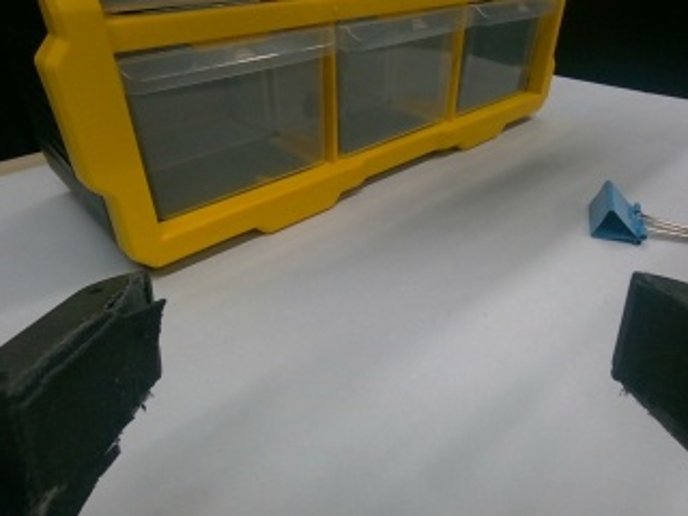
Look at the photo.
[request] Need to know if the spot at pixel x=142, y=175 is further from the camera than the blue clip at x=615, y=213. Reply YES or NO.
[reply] NO.
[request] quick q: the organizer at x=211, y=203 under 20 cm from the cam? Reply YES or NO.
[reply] NO.
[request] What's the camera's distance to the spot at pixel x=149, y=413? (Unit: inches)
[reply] 7.0 in.
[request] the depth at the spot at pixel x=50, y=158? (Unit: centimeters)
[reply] 29.3 cm.
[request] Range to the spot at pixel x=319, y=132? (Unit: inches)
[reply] 11.3 in.
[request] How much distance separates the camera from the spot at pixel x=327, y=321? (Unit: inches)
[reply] 8.6 in.
